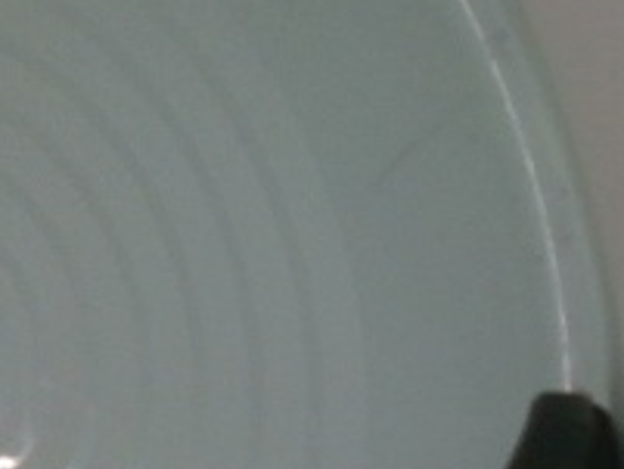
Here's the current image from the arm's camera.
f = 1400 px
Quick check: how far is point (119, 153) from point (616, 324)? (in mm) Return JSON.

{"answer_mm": 62}

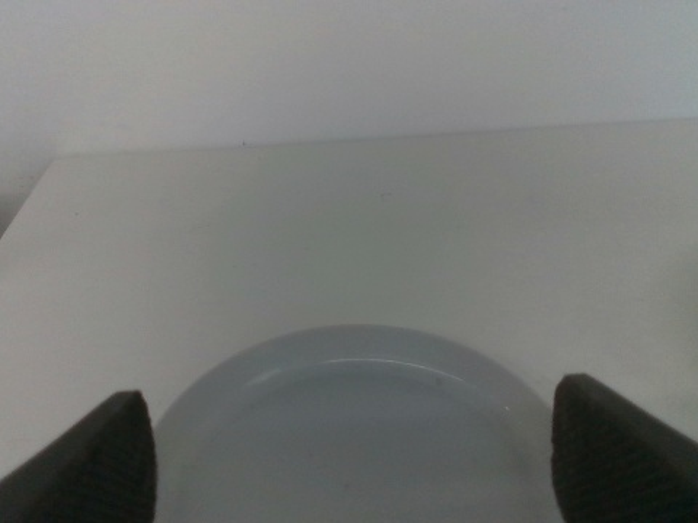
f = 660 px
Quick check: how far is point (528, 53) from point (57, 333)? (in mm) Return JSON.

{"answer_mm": 449}

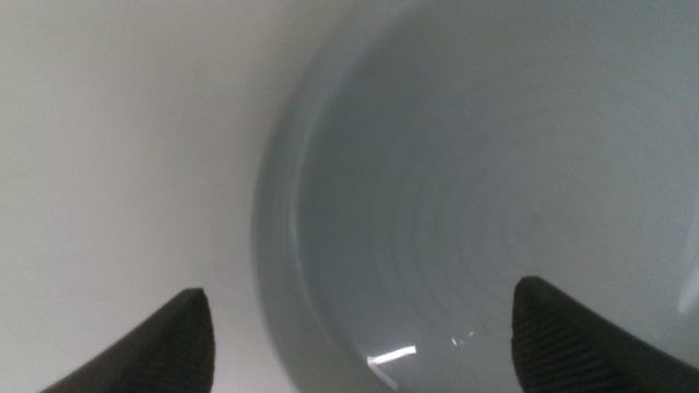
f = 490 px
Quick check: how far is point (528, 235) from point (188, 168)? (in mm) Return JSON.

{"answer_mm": 103}

